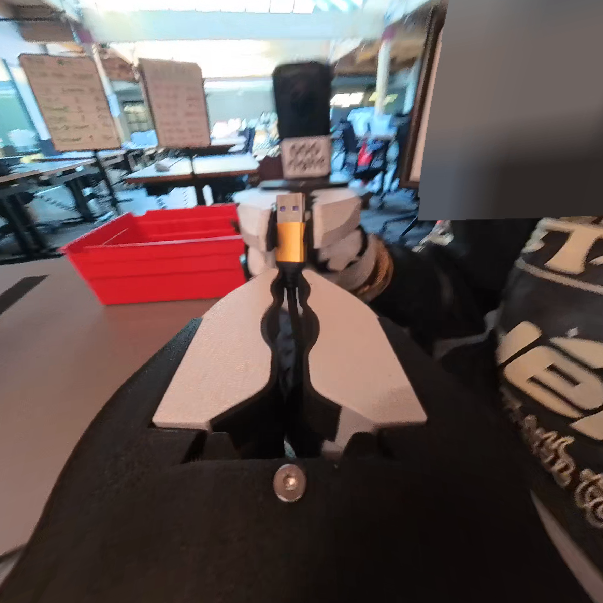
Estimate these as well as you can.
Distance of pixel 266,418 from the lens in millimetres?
Approx. 73 millimeters

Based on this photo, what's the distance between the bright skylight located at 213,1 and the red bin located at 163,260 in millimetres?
Approx. 6424 millimeters

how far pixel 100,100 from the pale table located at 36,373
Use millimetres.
Approx. 1306 millimeters

